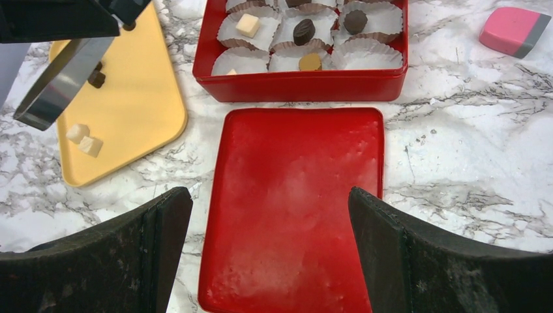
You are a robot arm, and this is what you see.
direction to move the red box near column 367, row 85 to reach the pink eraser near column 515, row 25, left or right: right
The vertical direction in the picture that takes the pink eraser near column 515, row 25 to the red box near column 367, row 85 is down.
